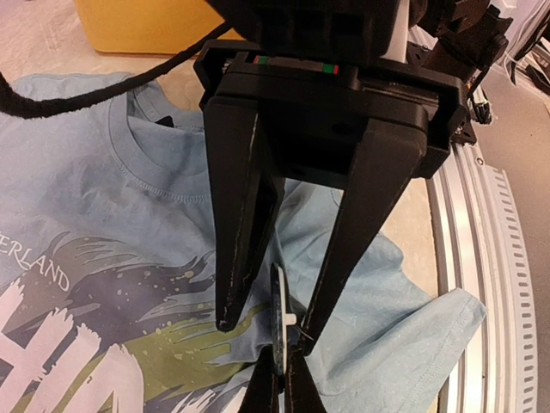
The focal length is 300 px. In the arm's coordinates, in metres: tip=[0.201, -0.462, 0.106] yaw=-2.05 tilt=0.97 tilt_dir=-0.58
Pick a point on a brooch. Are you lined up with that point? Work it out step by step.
Brooch: pixel (281, 311)
Going straight down, the gripper lands at: (256, 360)
Offset right in the picture ≈ 0.001 m
Offset up in the picture ≈ 0.016 m
Picture right, in the arm's axes = (cos(yaw), sin(yaw)) = (cos(-2.05), sin(-2.05)) = (-0.461, -0.887)
Picture up, in the arm's axes = (-sin(yaw), cos(yaw)) = (0.887, -0.461)
Move = offset right × picture right + offset up × picture up = 0.001 × (-0.461, -0.887) + 0.016 × (0.887, -0.461) = (0.014, -0.008) m
Goal = tip + move = (0.201, -0.462) + (0.014, -0.008) = (0.215, -0.470) m
Distance to move = √(0.014² + (-0.008)²) = 0.016 m
Lined up (within 0.02 m)? 0.016 < 0.02, so yes
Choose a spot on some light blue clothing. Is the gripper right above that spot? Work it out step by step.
Light blue clothing: pixel (104, 172)
Going straight down, the gripper lands at: (256, 360)
Offset right in the picture ≈ -0.127 m
Offset up in the picture ≈ 0.131 m
Picture right, in the arm's axes = (cos(yaw), sin(yaw)) = (cos(-2.05), sin(-2.05)) = (-0.461, -0.887)
Picture up, in the arm's axes = (-sin(yaw), cos(yaw)) = (0.887, -0.461)
Move = offset right × picture right + offset up × picture up = -0.127 × (-0.461, -0.887) + 0.131 × (0.887, -0.461) = (0.175, 0.052) m
Goal = tip + move = (0.201, -0.462) + (0.175, 0.052) = (0.376, -0.410) m
Distance to move = √(0.175² + 0.052²) = 0.183 m
Lined up (within 0.02 m)? 0.183 ≥ 0.02, so no
